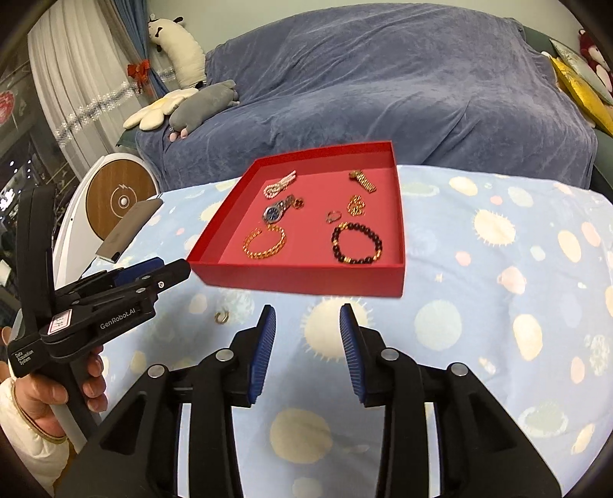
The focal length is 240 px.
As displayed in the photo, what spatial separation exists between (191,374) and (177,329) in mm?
225

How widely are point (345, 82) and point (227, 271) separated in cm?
101.8

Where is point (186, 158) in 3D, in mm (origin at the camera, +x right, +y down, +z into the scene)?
(-584, -438, 983)

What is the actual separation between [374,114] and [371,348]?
767 mm

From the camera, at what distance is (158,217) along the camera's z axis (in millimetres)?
476

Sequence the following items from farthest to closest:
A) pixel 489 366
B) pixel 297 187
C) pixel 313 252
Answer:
pixel 297 187 > pixel 313 252 > pixel 489 366

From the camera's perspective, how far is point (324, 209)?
1.076ft

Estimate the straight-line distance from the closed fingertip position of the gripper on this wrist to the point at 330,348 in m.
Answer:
0.09

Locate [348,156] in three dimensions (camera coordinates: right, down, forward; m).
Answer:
(0.068, -0.149, 0.357)

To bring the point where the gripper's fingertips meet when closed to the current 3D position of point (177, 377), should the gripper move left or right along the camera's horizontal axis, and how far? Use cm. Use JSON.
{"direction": "left", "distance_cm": 4.8}

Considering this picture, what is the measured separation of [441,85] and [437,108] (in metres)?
0.23

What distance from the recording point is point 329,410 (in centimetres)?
15.9

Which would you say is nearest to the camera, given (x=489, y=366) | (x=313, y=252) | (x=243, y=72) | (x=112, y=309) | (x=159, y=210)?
(x=112, y=309)

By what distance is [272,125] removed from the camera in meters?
0.80

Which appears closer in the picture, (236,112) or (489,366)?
(489,366)

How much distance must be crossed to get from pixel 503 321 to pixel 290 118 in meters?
0.85

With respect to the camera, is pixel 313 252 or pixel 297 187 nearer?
pixel 313 252

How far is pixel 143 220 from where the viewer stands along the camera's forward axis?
479mm

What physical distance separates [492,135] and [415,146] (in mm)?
290

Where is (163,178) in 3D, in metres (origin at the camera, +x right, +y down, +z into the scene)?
(-0.800, -0.392, 1.096)

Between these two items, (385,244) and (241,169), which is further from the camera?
(241,169)

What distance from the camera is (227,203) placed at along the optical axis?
1.093 feet

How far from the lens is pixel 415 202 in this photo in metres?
0.29

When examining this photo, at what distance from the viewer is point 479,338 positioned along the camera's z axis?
157 mm

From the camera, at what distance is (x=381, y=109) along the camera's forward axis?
640 millimetres

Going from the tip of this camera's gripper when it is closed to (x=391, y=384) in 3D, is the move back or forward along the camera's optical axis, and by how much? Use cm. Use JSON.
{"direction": "back", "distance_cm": 6.5}

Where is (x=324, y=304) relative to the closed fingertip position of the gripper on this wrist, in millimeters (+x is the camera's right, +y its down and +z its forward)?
(17, 19, 100)
